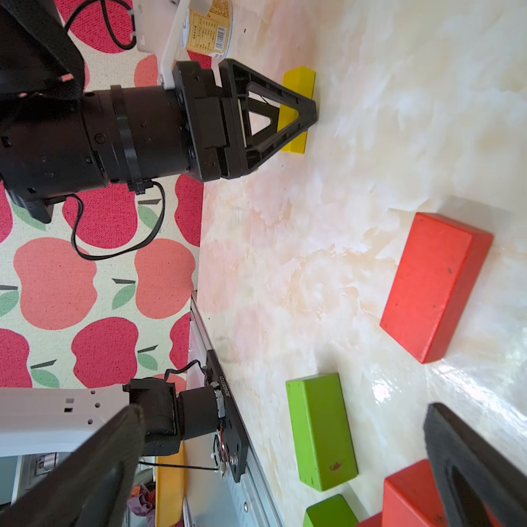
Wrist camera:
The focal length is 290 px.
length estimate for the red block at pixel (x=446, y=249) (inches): 2.3
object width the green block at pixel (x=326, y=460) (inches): 1.5
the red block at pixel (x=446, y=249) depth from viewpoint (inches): 4.9
